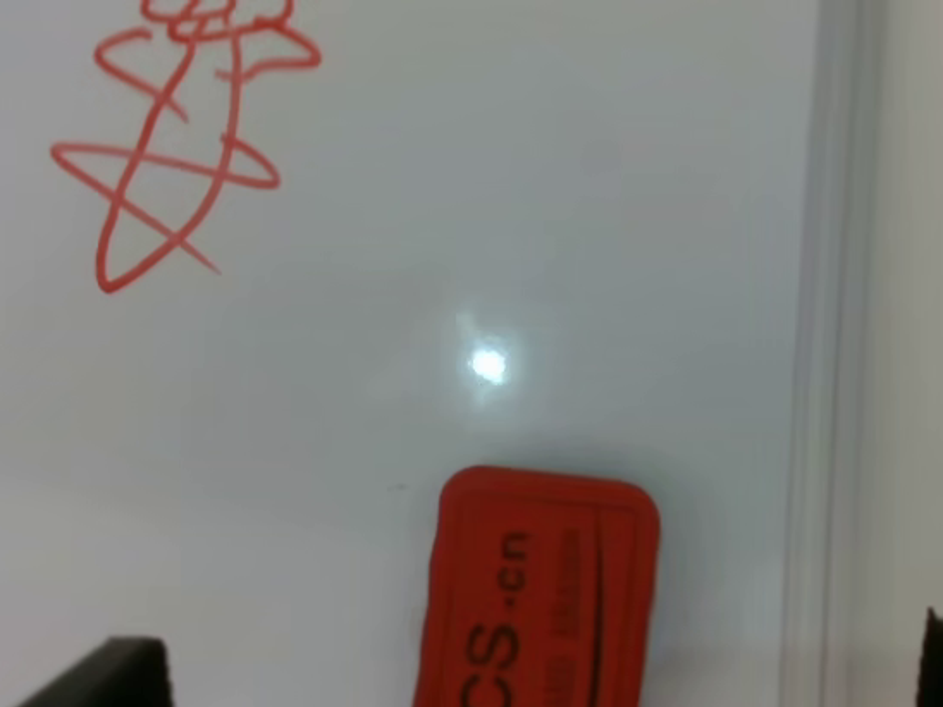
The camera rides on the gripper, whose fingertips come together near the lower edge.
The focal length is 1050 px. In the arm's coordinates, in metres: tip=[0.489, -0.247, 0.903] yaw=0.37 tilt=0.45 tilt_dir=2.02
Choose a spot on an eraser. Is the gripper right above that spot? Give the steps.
Eraser: pixel (539, 663)
Spot straight below the gripper: (527, 565)
Error right in the picture ≈ 0.004 m
Error up in the picture ≈ -0.024 m
Picture right, in the arm's axes = (cos(yaw), sin(yaw)) = (cos(0.37), sin(0.37)) = (0.932, 0.362)
Picture up, in the arm's axes = (-sin(yaw), cos(yaw)) = (-0.362, 0.932)
Move = error right * picture right + error up * picture up = 0.004 * (0.932, 0.362) + (-0.024) * (-0.362, 0.932) = (0.012, -0.021) m
Target = tip + move = (0.489, -0.247) + (0.012, -0.021) = (0.501, -0.268) m
Distance to move = sqrt(0.012^2 + (-0.021)^2) = 0.024 m
Lined up (within 0.02 m)? 0.024 >= 0.02, so no
